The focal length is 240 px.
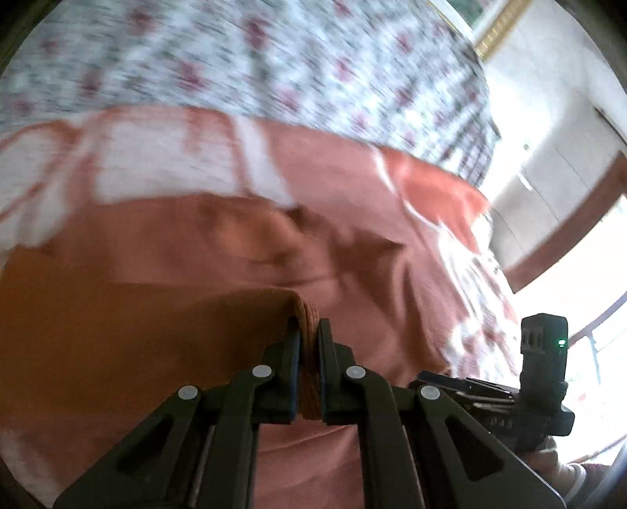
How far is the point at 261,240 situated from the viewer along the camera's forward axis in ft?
0.94

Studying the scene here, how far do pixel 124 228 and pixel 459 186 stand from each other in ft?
2.76

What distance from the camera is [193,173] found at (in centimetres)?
27.6

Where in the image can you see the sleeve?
(137, 341)

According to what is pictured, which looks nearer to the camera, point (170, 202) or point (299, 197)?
point (170, 202)

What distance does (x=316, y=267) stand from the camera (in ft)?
1.04

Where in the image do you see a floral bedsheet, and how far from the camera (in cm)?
(274, 59), 23.7 cm

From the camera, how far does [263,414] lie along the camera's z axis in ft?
0.21

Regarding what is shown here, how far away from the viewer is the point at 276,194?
338mm

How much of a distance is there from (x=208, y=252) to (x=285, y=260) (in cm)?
9.4

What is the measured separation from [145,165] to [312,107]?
26.8cm

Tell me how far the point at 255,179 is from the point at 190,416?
32.2cm

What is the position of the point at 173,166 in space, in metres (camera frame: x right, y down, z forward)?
(-0.178, -0.123, 0.260)

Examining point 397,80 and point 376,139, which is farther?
point 376,139

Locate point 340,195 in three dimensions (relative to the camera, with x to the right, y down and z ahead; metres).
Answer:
(0.052, -0.112, 0.401)

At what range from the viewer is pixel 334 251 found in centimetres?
34.2

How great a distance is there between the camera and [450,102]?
413 mm

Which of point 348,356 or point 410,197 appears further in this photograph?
point 410,197

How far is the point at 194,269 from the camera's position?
0.23m
